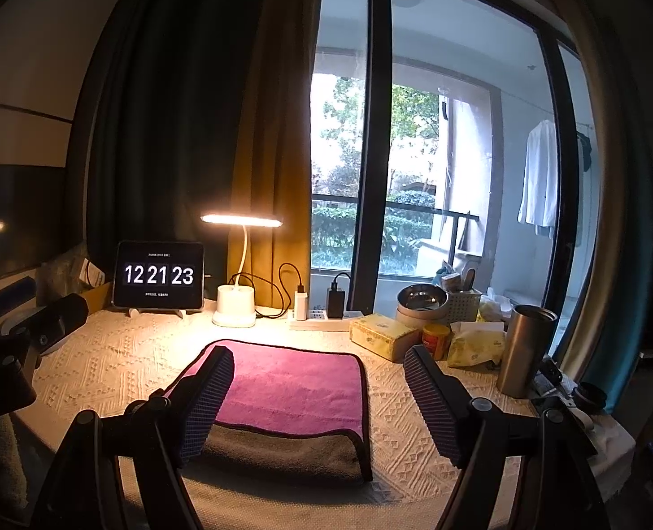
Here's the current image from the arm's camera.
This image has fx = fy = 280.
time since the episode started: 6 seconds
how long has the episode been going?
6 seconds

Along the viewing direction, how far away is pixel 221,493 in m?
0.192 m.

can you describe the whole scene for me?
a table by a sliding glass door holds a folded pink and brown cloth, a lit lamp, a digital clock and a cluster of containers on the right. dark robot grippers reach in from the bottom, and beyond the glass there's a balcony with a white garment hanging up and green trees outside.

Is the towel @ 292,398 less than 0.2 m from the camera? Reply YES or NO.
NO.

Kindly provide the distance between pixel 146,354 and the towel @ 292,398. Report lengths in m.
0.289 m.

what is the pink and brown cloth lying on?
it's lying on the table, on top of the cream tablecloth.

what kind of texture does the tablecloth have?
it has a raised, woven-looking geometric pattern.

